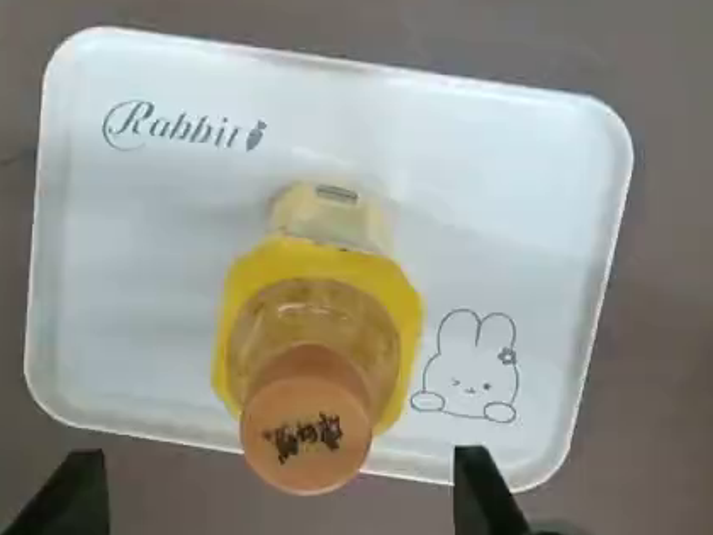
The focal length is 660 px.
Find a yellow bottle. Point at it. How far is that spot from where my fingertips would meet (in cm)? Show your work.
Where the fingertips would meet: pixel (285, 457), depth ~ 15.6 cm
Yellow bottle: pixel (321, 313), depth ~ 17.0 cm
Forward = object depth - fingertip depth = 17.0 - 15.6 = 1.4 cm
Right of the fingertips ~ 0.9 cm
Down from the fingertips ~ -3.2 cm
Straight-line distance = sqrt(forward**2 + right**2 + down**2) = sqrt(1.4**2 + 0.9**2 + (-3.2)**2) = 3.6 cm
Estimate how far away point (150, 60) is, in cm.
34.3
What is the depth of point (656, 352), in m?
0.359
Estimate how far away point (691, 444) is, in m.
0.367
